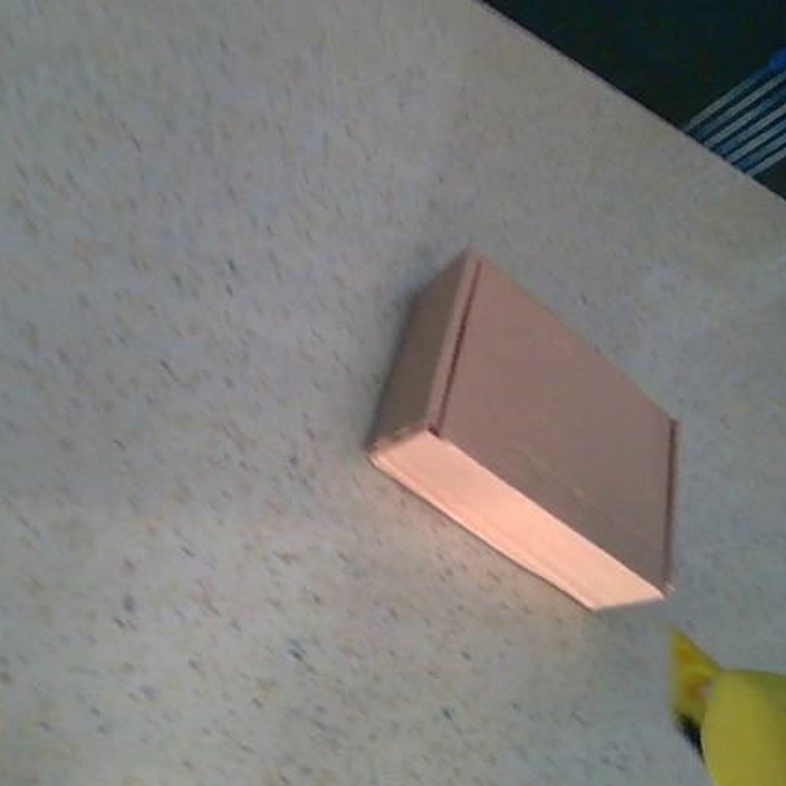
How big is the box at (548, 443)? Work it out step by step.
Actual size ~ 15.6 cm
Opposite edges: (402, 342), (672, 528)
Apparent size = sqrt((672 - 402)**2 + (528 - 342)**2) = 328 px
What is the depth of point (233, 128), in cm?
32.0
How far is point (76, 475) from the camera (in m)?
0.234
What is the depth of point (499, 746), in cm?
29.7
